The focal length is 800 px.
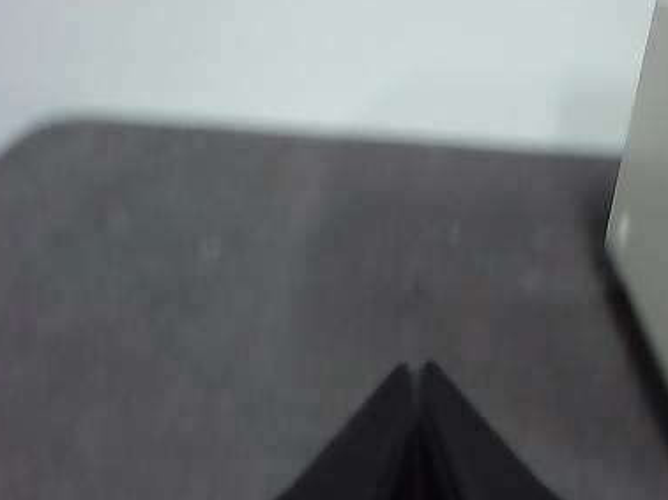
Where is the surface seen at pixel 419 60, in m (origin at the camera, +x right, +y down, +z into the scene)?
(0.080, -0.178, 0.739)

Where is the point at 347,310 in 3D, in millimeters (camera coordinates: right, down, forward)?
(8, 37, 502)

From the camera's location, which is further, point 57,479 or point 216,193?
point 216,193

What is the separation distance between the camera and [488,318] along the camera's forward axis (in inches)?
19.60

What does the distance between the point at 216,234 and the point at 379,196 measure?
5.49 inches

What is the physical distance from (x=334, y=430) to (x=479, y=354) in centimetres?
10.4

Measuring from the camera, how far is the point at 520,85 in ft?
2.439

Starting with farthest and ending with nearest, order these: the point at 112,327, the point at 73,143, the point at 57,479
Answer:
the point at 73,143, the point at 112,327, the point at 57,479

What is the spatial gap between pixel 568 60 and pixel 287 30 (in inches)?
10.38

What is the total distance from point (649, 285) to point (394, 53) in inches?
15.17

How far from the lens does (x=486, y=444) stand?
0.093m

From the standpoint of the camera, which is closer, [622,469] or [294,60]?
[622,469]

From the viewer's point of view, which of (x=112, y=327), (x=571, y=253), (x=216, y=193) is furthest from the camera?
(x=216, y=193)

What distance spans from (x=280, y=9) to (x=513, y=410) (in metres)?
0.452

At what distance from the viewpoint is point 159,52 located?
752 mm

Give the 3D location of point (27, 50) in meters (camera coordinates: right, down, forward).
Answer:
(-0.278, -0.184, 0.759)

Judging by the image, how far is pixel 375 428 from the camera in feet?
0.329

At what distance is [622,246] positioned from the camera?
1.600ft

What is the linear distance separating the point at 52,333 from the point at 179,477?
0.464 ft

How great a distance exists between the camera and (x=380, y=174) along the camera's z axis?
69.0 centimetres

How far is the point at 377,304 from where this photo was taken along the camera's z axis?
50.7cm

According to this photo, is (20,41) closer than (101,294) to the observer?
No

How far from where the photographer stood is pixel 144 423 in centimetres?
41.0
